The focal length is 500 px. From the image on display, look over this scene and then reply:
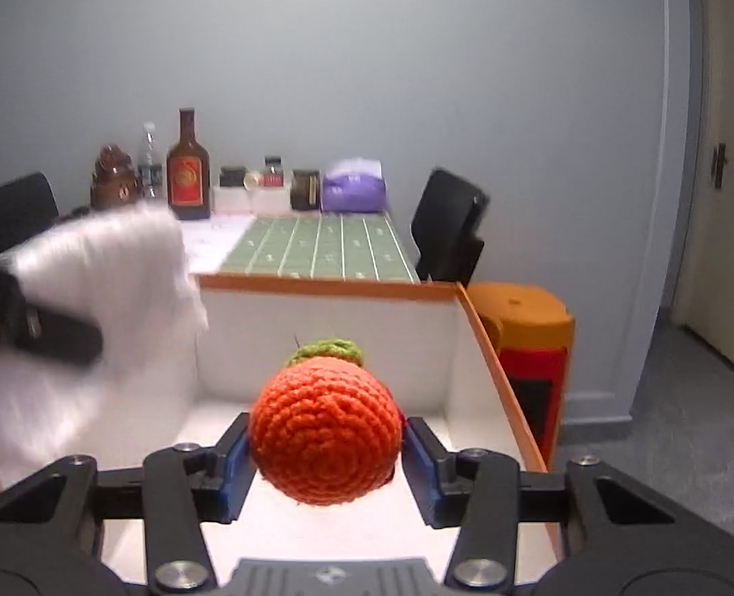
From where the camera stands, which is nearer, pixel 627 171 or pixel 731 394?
pixel 627 171

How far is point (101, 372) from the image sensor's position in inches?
6.40

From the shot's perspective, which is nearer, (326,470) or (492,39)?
(326,470)

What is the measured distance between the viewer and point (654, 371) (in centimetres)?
203.0

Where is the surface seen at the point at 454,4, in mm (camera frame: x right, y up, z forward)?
(227, 723, 1096)

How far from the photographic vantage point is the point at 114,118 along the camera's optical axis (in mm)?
1137

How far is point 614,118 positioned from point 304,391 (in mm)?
1396

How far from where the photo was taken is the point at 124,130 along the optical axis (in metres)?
1.150

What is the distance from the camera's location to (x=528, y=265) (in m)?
1.349

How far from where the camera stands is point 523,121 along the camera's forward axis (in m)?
1.211

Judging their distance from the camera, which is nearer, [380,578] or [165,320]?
[380,578]

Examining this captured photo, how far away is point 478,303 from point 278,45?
2.544ft

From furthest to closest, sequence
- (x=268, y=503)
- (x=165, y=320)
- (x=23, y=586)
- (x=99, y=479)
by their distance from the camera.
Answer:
1. (x=268, y=503)
2. (x=165, y=320)
3. (x=99, y=479)
4. (x=23, y=586)

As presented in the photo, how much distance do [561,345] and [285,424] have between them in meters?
1.061

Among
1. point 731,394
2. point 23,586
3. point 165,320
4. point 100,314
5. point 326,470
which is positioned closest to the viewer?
point 23,586

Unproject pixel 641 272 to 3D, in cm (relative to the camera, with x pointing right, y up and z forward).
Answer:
(83.0, 8.0, 137.8)

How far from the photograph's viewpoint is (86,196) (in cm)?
119.8

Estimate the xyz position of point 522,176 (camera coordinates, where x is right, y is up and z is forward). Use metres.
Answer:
(0.406, 0.315, 1.260)

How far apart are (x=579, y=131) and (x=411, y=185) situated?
0.486m

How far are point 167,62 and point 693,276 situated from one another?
2741 millimetres

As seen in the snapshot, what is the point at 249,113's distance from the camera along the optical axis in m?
1.164

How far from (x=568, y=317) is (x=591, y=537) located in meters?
1.097

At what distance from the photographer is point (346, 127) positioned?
3.918ft
